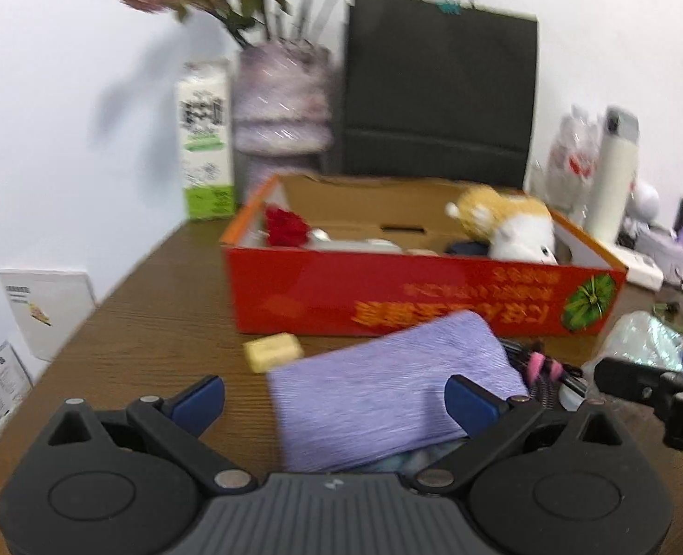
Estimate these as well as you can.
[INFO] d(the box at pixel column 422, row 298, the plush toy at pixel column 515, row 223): 0.117 metres
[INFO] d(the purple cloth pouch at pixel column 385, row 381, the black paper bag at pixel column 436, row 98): 0.370 metres
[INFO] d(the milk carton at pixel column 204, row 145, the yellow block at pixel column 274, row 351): 0.344 metres
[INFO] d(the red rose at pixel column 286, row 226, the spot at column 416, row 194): 0.219 metres
